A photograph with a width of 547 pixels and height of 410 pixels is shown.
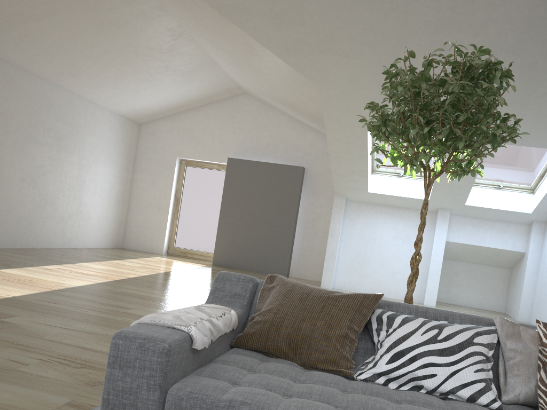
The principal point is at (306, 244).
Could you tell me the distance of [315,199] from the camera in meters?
9.72

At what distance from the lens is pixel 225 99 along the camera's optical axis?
10.1 metres

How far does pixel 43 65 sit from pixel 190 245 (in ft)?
14.7

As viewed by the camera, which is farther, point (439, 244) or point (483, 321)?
point (439, 244)

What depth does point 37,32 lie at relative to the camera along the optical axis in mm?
6412

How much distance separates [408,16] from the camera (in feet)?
15.4

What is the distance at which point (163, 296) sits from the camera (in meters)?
5.28

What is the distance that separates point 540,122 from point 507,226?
9.32ft

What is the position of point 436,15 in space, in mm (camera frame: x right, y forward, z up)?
(1268, 4610, 2224)

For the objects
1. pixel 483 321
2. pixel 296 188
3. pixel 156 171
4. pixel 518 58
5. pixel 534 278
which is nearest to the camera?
pixel 483 321

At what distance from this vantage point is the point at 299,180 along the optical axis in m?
9.47

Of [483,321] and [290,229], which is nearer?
[483,321]

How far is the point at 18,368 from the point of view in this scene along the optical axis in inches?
98.8

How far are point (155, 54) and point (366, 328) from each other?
7068mm

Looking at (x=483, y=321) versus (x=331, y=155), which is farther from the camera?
(x=331, y=155)

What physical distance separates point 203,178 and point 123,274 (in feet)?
14.3

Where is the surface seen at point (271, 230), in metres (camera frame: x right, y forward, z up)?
(-0.70, 9.57, 0.27)

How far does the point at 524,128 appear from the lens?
19.3 ft

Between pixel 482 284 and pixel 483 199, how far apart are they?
1959mm

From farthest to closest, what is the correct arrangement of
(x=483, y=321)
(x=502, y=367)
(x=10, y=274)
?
(x=10, y=274) > (x=483, y=321) > (x=502, y=367)

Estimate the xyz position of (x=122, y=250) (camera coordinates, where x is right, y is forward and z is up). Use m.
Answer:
(-3.86, 9.97, -0.13)

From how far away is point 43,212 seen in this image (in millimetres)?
8077

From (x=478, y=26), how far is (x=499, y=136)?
2909 mm
